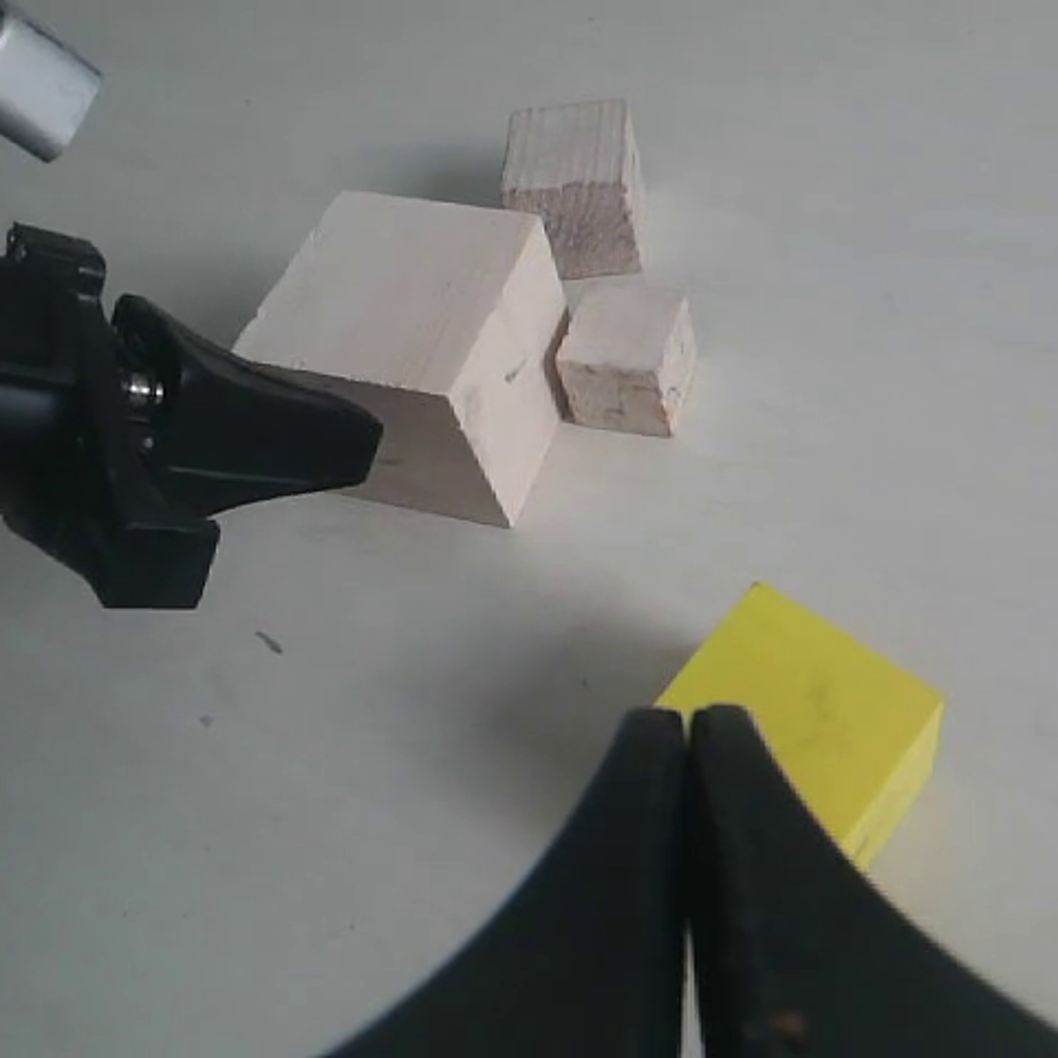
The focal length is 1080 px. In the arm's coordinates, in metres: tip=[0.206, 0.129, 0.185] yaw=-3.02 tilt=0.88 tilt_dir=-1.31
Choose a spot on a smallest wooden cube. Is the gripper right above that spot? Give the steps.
Smallest wooden cube: at (624, 355)
Where the gripper would land: (778, 979)
Gap right in the picture ≈ -0.045 m
Gap up in the picture ≈ 0.197 m
Picture right, in the arm's axes = (cos(yaw), sin(yaw)) = (cos(-3.02), sin(-3.02)) = (-0.993, -0.121)
Picture up, in the arm's axes = (-sin(yaw), cos(yaw)) = (0.121, -0.993)
Move = gap right × picture right + gap up × picture up = -0.045 × (-0.993, -0.121) + 0.197 × (0.121, -0.993) = (0.069, -0.190) m
New position = tip + move = (0.206, 0.129) + (0.069, -0.190) = (0.275, -0.061) m
Length of the move = √(0.069² + (-0.190)²) = 0.202 m
Lined up (within 0.02 m)? 0.202 ≥ 0.02, so no
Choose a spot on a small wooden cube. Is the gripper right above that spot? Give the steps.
Small wooden cube: at (571, 181)
Where the gripper would land: (778, 979)
Gap right in the picture ≈ -0.067 m
Gap up in the picture ≈ 0.277 m
Picture right, in the arm's axes = (cos(yaw), sin(yaw)) = (cos(-3.02), sin(-3.02)) = (-0.993, -0.121)
Picture up, in the arm's axes = (-sin(yaw), cos(yaw)) = (0.121, -0.993)
Move = gap right × picture right + gap up × picture up = -0.067 × (-0.993, -0.121) + 0.277 × (0.121, -0.993) = (0.100, -0.267) m
New position = tip + move = (0.206, 0.129) + (0.100, -0.267) = (0.306, -0.138) m
Length of the move = √(0.100² + (-0.267)²) = 0.285 m
Lined up (within 0.02 m)? 0.285 ≥ 0.02, so no
